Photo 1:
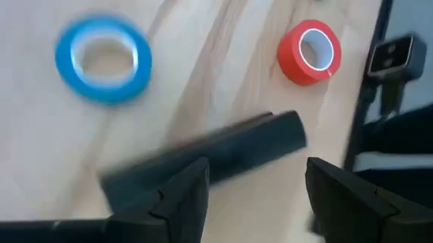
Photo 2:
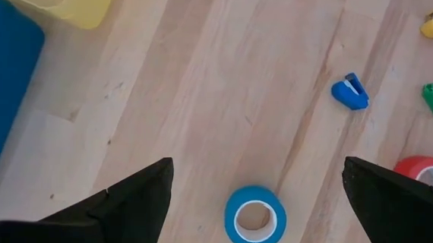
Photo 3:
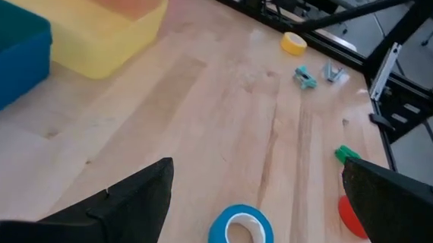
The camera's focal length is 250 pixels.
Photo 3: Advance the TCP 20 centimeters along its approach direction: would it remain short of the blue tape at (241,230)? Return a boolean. false
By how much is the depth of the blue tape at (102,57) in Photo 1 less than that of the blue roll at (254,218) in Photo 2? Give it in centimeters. 7.3 centimeters
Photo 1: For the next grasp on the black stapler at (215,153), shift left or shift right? left
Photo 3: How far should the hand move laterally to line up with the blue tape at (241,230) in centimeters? left: 0.2 centimeters
